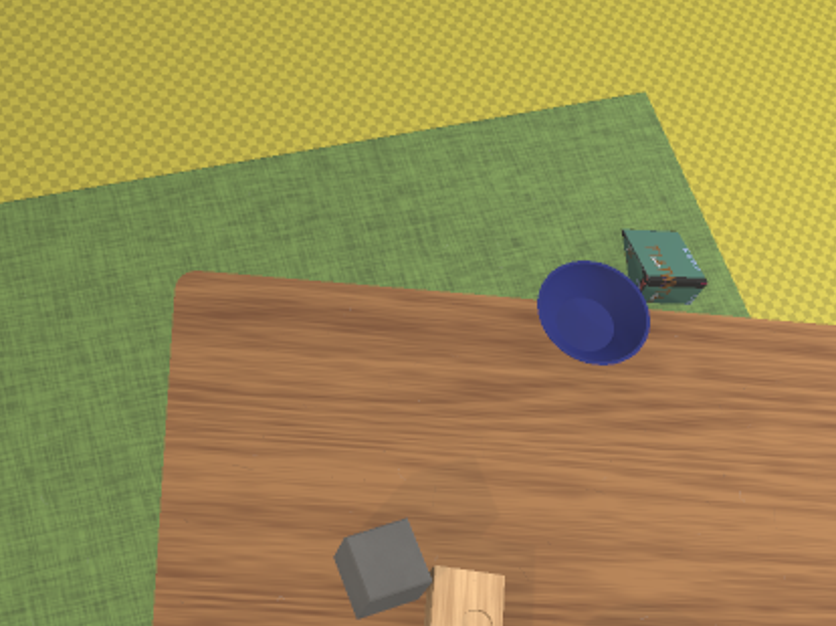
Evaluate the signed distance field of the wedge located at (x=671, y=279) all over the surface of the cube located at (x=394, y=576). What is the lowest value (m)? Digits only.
0.279
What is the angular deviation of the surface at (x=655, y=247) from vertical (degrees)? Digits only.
61
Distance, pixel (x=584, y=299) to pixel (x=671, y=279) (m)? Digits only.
0.067
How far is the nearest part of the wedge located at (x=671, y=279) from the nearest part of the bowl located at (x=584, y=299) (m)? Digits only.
0.006
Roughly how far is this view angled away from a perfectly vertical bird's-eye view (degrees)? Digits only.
30
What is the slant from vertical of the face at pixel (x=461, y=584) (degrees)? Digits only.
90
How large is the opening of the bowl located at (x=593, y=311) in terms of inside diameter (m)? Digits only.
0.082
